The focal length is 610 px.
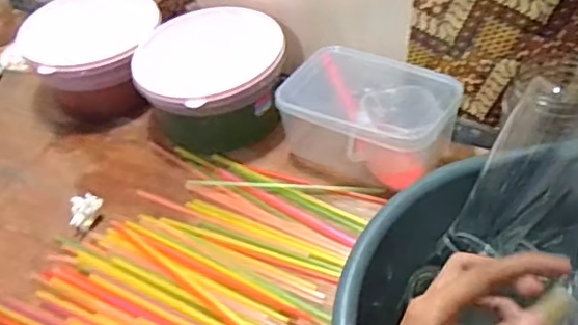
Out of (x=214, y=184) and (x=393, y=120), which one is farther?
(x=214, y=184)

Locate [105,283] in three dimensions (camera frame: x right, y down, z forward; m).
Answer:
(-0.196, 0.129, 0.647)

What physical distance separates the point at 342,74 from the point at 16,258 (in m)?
0.449

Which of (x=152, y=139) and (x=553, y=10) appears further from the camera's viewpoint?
(x=152, y=139)

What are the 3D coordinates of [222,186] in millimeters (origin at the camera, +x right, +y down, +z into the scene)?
(-82, 29, 749)

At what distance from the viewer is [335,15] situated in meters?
0.774

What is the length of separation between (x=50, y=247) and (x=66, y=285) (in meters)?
0.074

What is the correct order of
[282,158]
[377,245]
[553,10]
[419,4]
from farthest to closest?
[282,158], [419,4], [553,10], [377,245]

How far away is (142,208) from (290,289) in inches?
8.84

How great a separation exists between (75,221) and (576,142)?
1.753 ft

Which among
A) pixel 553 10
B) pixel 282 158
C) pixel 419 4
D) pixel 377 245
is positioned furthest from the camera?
pixel 282 158

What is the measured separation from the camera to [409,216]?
49.3 cm

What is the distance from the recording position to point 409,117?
65.7 cm

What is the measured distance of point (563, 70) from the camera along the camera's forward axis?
0.653 meters

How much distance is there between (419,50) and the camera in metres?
0.739

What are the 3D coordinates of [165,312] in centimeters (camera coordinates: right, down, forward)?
(-12.6, 15.2, 61.8)

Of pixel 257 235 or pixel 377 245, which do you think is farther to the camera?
pixel 257 235

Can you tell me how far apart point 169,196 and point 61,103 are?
267 mm

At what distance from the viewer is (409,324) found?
12.43 inches

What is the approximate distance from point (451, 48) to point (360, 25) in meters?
0.118

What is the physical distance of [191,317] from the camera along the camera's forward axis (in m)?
0.612

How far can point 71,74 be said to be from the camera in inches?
32.04

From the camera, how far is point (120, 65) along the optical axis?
2.735 feet
